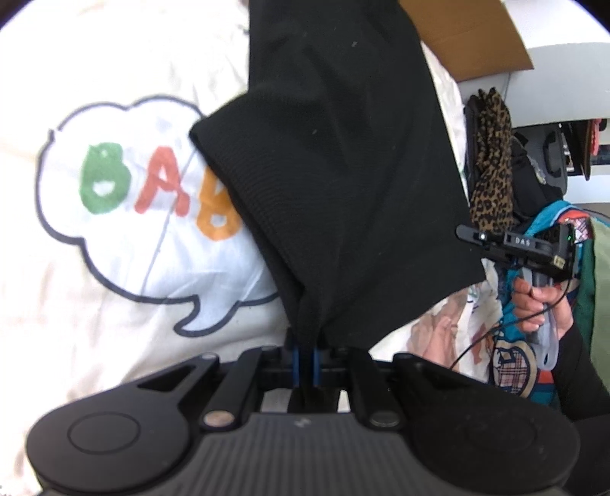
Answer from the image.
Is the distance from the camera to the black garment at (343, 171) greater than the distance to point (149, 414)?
Yes.

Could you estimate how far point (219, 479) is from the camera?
3.8 cm.

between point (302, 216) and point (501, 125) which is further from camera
Point (501, 125).

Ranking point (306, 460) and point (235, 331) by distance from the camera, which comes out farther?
Point (235, 331).

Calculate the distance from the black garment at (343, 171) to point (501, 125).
47.7 cm.

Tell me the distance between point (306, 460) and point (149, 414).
3.9 cm.

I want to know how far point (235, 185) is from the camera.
15.1 cm.

